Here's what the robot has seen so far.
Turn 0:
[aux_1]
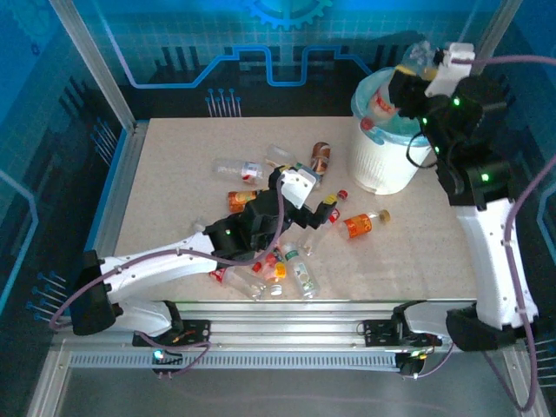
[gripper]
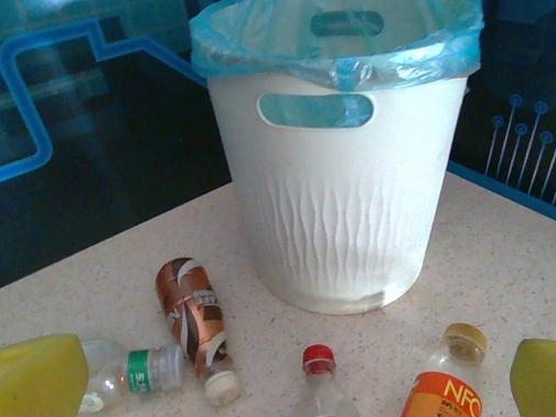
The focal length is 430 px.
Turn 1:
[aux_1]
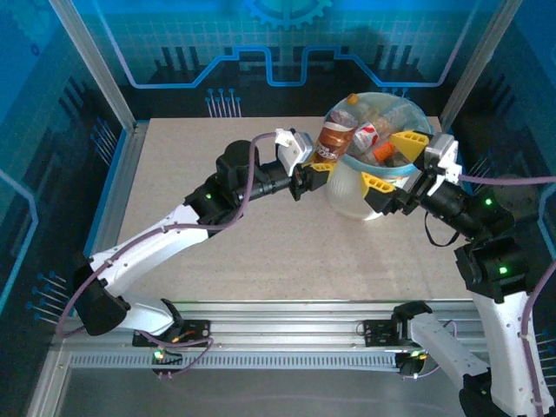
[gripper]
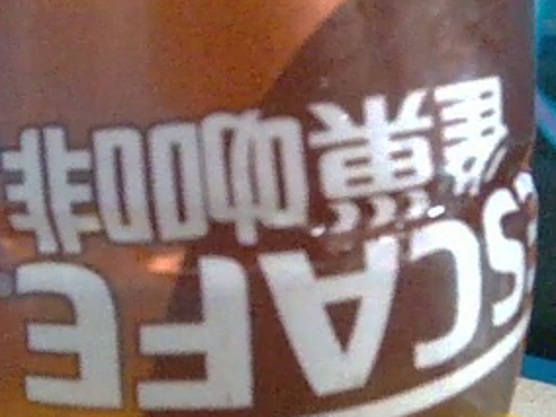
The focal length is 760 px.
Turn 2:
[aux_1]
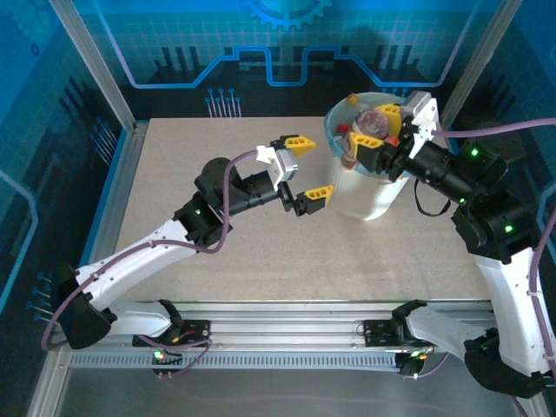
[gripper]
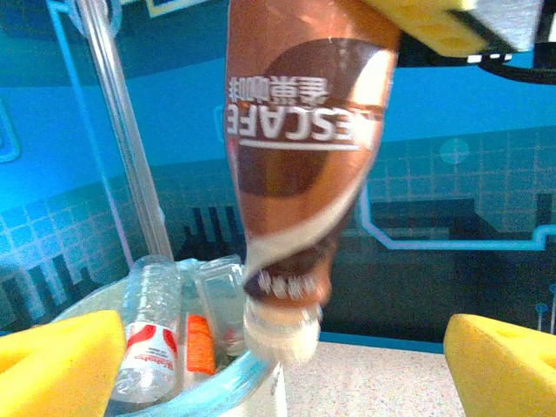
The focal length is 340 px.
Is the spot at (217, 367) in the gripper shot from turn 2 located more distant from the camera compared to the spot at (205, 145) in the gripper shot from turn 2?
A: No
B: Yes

A: No

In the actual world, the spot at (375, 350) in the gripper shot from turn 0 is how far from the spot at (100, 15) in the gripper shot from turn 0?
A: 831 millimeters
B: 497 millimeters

B: 497 millimeters

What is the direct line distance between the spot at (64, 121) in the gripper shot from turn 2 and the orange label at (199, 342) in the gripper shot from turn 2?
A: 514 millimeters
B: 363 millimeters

A: 514 millimeters

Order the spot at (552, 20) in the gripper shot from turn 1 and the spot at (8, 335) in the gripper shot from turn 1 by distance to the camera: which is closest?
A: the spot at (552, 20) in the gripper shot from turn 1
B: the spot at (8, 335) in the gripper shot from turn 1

B: the spot at (8, 335) in the gripper shot from turn 1

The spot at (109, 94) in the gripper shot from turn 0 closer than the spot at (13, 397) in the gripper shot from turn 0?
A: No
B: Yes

A: No

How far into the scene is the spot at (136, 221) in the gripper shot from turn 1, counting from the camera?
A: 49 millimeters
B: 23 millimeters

A: 49 millimeters

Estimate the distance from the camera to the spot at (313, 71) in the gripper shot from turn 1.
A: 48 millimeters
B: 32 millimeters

A: 48 millimeters

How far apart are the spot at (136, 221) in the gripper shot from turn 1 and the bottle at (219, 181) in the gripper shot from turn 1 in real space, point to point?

6 millimeters.

